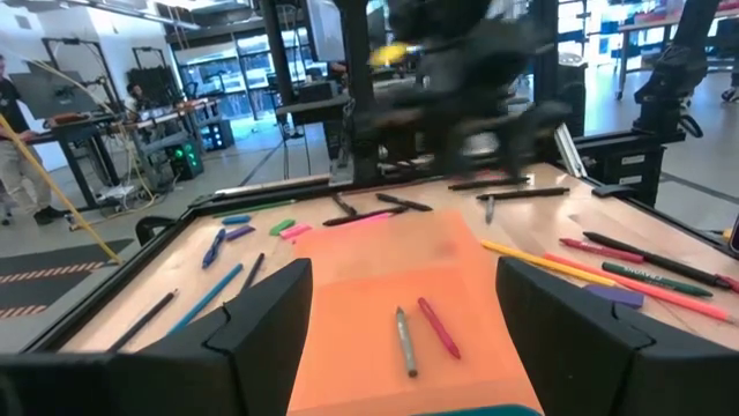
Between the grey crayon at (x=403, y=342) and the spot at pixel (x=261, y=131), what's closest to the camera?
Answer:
grey crayon at (x=403, y=342)
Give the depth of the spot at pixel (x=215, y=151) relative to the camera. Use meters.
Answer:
5.42
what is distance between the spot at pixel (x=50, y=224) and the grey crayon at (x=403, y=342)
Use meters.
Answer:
4.93
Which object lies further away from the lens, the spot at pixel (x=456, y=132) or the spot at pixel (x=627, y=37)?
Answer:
spot at pixel (x=627, y=37)
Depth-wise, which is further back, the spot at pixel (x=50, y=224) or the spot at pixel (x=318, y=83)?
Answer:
spot at pixel (x=50, y=224)
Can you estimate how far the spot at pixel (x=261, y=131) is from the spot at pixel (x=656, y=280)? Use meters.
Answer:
5.46
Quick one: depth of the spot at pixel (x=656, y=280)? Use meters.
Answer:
0.36
